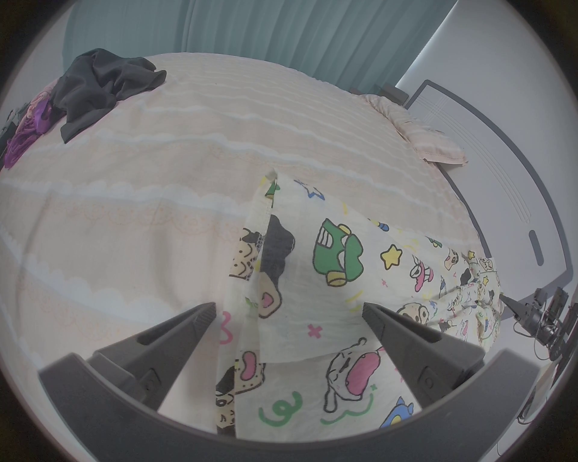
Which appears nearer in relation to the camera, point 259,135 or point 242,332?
point 242,332

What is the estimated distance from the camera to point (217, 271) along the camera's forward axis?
86 mm

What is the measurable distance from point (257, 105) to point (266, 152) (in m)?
0.142

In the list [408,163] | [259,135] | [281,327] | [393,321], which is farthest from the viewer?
[408,163]

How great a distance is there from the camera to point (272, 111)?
21.2cm

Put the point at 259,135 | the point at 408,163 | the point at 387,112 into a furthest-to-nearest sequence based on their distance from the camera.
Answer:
the point at 387,112, the point at 408,163, the point at 259,135

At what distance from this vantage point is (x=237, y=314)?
0.078 meters

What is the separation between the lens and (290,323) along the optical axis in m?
0.085

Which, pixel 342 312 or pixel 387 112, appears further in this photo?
pixel 387 112

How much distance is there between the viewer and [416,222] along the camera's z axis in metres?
0.196

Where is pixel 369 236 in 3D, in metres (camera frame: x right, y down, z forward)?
(0.069, 0.004, 0.124)

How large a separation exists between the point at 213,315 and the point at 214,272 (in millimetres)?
25

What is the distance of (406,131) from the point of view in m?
0.528

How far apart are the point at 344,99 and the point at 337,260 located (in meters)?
0.777

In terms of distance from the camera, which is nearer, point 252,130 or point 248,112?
point 252,130

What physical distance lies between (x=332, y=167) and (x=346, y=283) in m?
0.138

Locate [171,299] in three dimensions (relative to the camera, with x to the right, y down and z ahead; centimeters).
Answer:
(-6.5, 3.8, 7.0)

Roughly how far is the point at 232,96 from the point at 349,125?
0.862 feet

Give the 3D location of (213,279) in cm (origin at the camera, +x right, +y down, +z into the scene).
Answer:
(-4.3, 2.8, 8.3)

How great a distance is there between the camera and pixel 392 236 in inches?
5.67

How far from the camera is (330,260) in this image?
0.107 m

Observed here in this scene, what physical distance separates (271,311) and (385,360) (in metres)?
0.089

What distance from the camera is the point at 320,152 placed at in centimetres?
18.8
